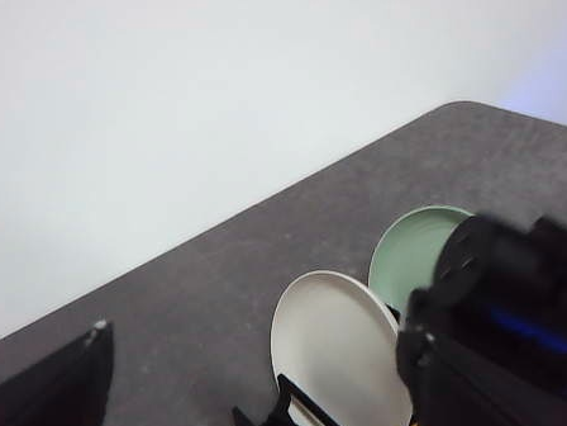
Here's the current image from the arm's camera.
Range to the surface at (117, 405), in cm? Looks like 71.6 cm.
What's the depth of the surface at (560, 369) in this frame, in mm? It's roughly 304 mm from the lens.
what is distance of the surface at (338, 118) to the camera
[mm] Close to 1073 mm.
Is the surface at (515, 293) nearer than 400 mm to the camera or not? Yes
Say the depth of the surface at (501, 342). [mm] About 308 mm.
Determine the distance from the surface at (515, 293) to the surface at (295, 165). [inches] Roughly 30.6 in.
